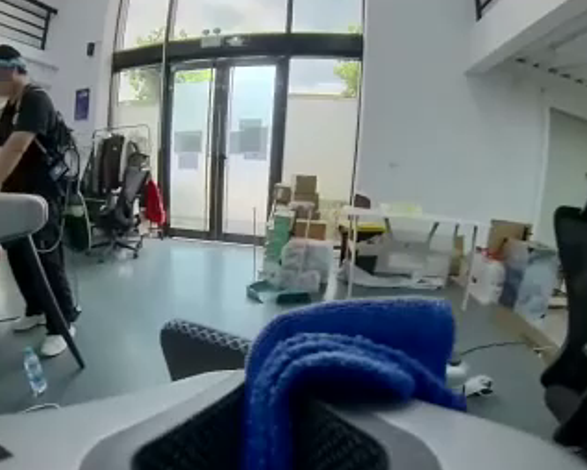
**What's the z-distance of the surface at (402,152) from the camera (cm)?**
About 304.6 centimetres

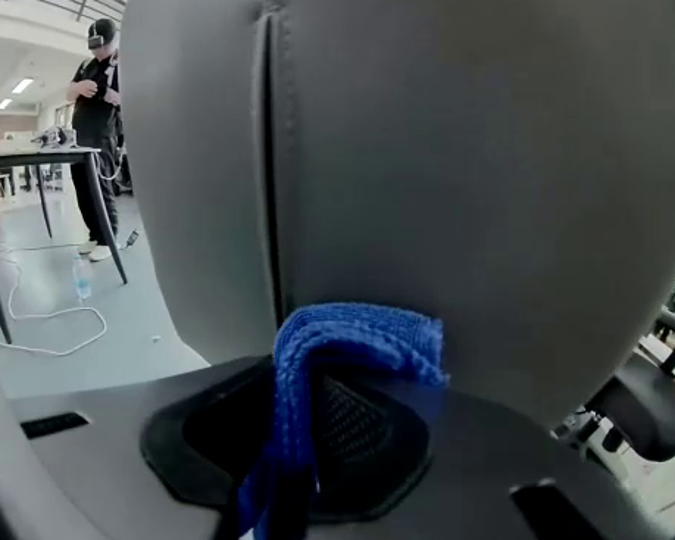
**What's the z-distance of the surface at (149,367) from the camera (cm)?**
About 59.8 centimetres

